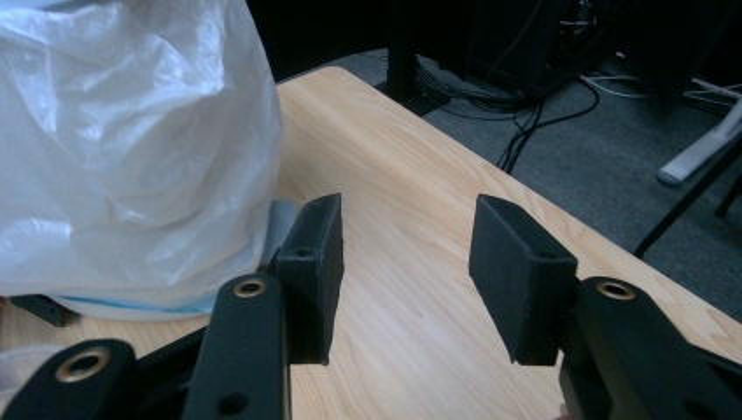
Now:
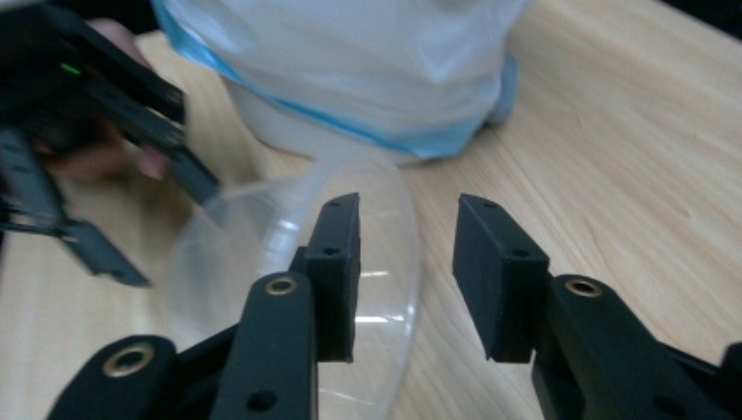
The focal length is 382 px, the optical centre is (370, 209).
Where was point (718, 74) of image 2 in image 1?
[456, 182]
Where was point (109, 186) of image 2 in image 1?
out of view
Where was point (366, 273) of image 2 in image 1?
out of view
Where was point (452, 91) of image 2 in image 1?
[201, 276]
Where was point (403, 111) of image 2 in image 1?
[167, 295]
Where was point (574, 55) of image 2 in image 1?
[357, 178]
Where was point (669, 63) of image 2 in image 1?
[425, 177]
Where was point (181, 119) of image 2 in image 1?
moved
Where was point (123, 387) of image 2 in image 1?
on the gripper
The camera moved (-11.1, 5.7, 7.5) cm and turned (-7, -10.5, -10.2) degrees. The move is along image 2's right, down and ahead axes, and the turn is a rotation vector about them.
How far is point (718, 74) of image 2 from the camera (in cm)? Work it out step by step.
Match in image 1: (456, 182)
Lens distortion: small
Corrected for the turn = (456, 182) rotated by (7, 10.5, 10.2) degrees = (543, 155)
Parallax in x = 543 − 718 = -175 px
Pixels from centre = 543 − 370 = 173 px
Depth = (focal length × move right − pixels from centre × move ahead) / parallax = (382 × (-11.1) − 173 × 7.5) / (-175) = (-4240.2 − 1297.5) / (-175) = -5537.7 / (-175) = 31.6 cm
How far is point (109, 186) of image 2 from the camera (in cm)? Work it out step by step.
Match in image 1: out of view, so can't triangulate
Depth ≈ 27.7 cm
